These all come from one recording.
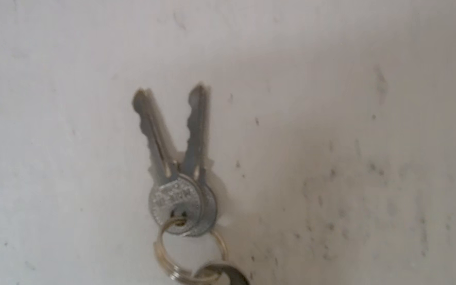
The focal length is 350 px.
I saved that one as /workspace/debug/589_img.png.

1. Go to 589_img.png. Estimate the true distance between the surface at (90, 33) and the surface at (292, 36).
About 5.7 centimeters.
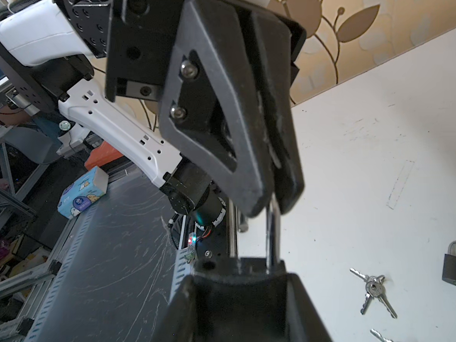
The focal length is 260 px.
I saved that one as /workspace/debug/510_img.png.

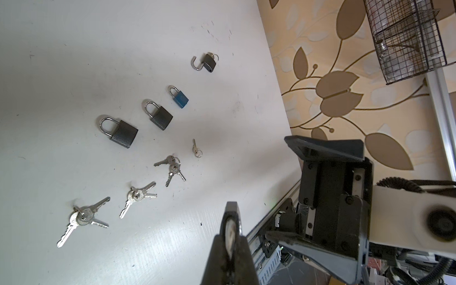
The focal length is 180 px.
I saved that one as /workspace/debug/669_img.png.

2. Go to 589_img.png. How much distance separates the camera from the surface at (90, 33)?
About 10.1 centimeters.
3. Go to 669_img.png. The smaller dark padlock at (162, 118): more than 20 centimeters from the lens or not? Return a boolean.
True
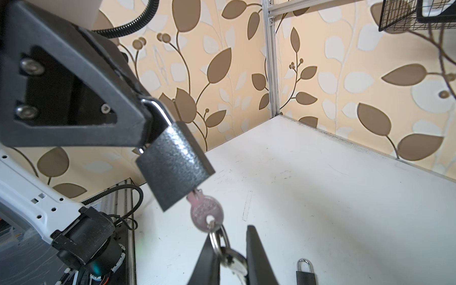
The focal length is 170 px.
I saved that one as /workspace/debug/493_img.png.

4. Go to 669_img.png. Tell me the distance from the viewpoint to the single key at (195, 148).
About 38.3 centimeters.
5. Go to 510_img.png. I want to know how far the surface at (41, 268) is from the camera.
About 72.7 centimeters.
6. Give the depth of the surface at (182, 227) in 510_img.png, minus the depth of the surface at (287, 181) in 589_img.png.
46.6 centimeters.
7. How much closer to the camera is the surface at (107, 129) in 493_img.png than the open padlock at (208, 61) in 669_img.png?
35.8 centimeters.
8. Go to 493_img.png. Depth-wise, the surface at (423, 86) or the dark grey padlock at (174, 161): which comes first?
The dark grey padlock at (174, 161).
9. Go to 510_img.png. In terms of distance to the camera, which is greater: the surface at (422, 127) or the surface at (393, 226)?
The surface at (422, 127).
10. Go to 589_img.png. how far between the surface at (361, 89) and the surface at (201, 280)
About 6.6 centimeters.
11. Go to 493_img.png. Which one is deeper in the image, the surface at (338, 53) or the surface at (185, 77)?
The surface at (185, 77).
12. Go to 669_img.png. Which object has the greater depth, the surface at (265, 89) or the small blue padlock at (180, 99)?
The surface at (265, 89).
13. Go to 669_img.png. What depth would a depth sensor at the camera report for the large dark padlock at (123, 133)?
About 28.3 centimeters.
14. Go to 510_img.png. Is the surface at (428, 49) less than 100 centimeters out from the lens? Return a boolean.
True
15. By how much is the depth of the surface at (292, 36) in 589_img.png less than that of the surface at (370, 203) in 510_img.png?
30.4 centimeters.
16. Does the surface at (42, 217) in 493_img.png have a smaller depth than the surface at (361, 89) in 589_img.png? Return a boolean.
False
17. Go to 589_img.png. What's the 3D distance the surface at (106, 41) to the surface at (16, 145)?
About 4.0 centimeters.
